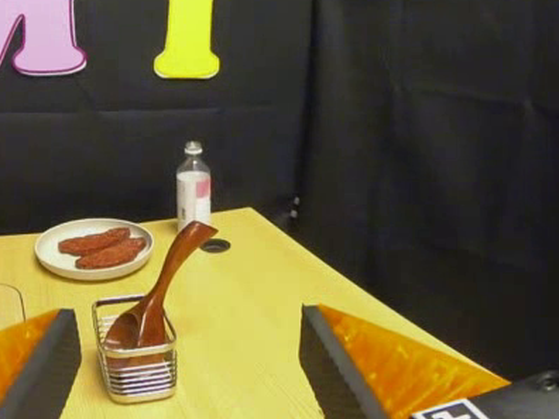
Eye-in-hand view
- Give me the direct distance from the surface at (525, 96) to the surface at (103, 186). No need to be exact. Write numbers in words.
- Ninety-two centimetres
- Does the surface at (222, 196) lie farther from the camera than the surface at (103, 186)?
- Yes
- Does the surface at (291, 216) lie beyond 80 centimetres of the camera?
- Yes
